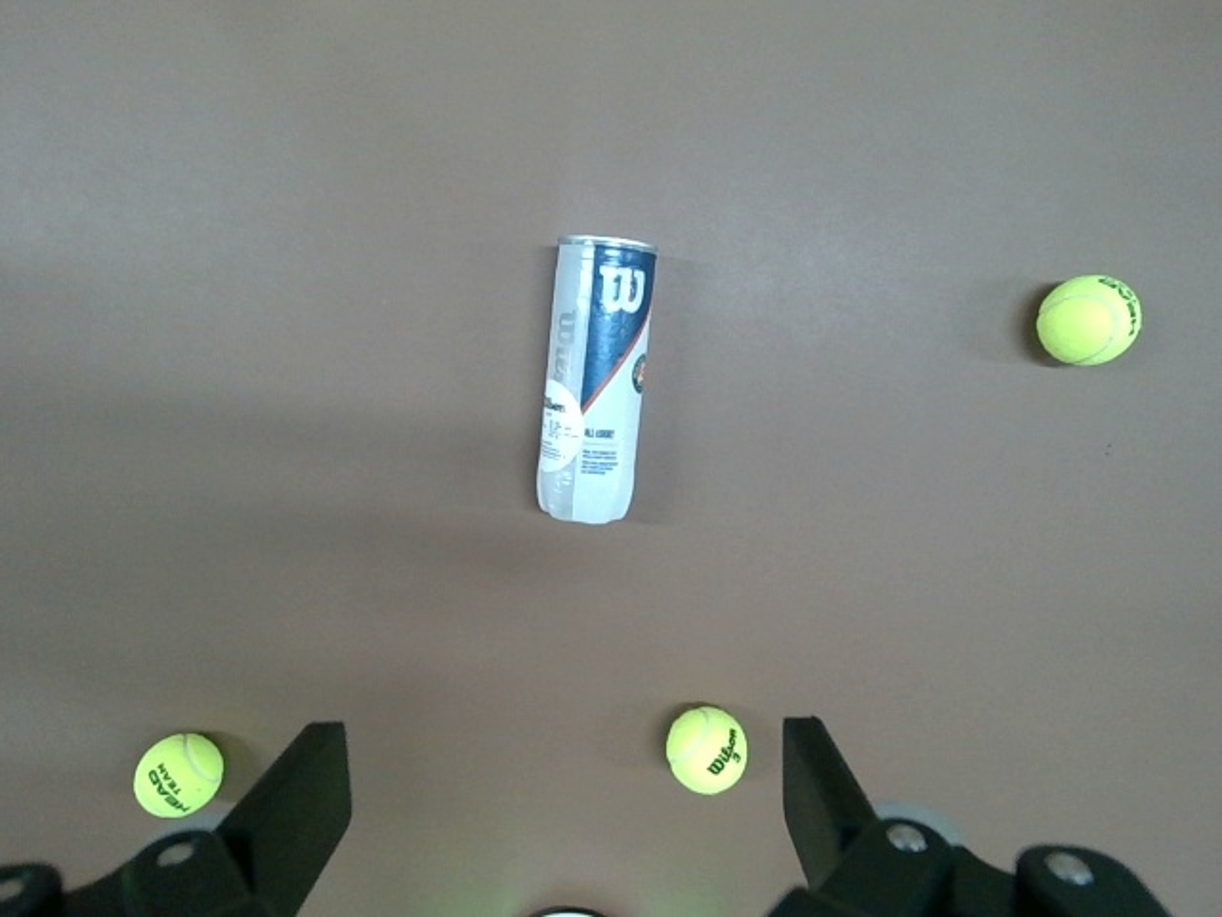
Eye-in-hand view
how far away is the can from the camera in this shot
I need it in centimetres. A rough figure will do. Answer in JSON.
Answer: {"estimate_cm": 53}
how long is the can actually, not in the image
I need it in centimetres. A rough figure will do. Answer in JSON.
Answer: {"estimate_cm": 21}
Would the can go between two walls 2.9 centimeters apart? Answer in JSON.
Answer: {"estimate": false}
